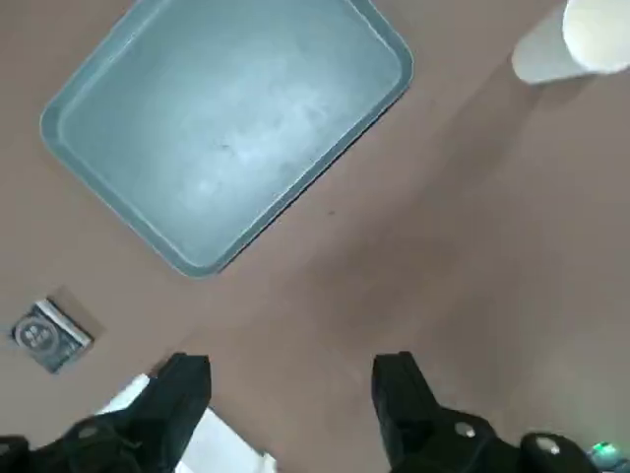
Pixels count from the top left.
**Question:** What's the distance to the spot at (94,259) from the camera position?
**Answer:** 17.5 inches

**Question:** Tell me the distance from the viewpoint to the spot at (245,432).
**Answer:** 19.3 inches

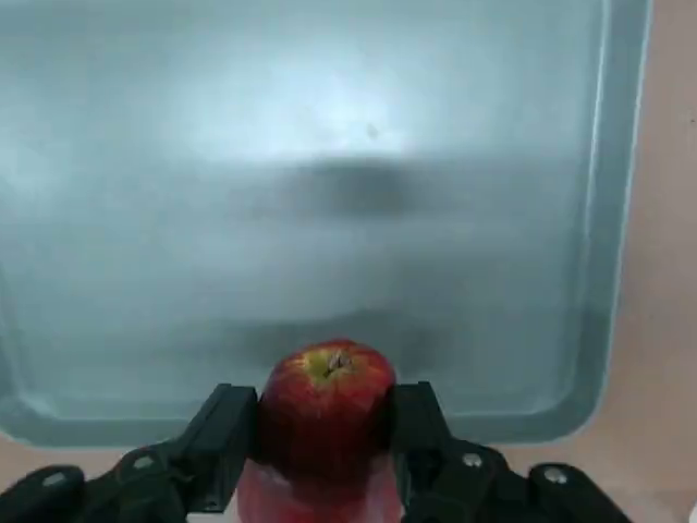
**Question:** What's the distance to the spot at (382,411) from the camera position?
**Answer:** 5.2 inches

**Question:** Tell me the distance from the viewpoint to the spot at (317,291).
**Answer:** 9.0 inches

